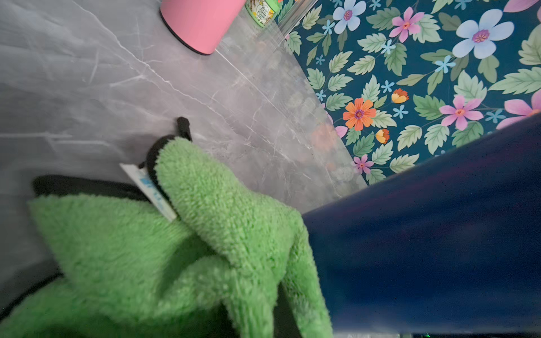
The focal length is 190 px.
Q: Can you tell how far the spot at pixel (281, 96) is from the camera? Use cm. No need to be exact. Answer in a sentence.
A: Its depth is about 35 centimeters.
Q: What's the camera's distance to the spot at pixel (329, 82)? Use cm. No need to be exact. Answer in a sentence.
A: The spot at pixel (329, 82) sits about 59 centimeters away.
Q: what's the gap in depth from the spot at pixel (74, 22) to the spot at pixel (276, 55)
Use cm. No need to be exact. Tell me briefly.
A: Something like 33 centimeters.
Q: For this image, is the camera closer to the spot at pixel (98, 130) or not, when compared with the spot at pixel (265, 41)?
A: yep
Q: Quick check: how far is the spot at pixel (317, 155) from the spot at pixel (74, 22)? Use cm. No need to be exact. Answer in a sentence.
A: I get 33 centimeters.
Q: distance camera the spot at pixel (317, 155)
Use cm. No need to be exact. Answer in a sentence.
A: It's roughly 35 centimeters from the lens.
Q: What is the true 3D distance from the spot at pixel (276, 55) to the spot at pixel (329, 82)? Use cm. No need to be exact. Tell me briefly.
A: roughly 22 centimeters
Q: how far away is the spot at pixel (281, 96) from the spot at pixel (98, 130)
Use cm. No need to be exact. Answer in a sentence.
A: My estimate is 30 centimeters.
